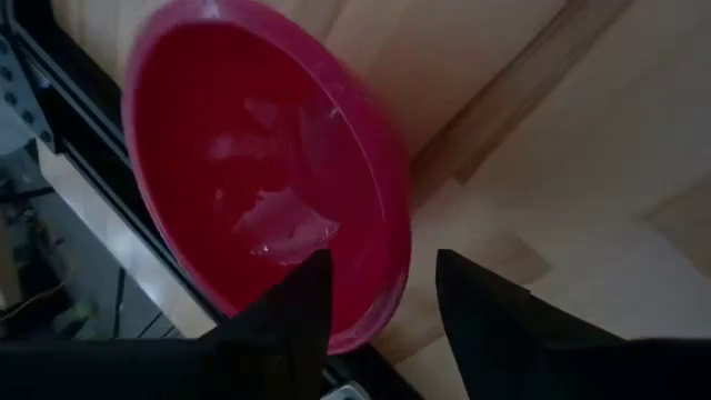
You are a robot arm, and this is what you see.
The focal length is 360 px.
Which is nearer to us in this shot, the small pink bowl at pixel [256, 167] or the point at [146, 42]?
The point at [146, 42].

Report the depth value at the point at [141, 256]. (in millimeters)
That's 272 millimeters.

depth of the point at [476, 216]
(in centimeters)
13.1 centimeters, roughly.

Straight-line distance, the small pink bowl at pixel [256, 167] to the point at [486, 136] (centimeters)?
About 8.9 centimeters apart.

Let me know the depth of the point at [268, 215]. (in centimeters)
The camera is 15.2 centimeters from the point at [268, 215].

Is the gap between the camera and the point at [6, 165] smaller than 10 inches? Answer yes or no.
no

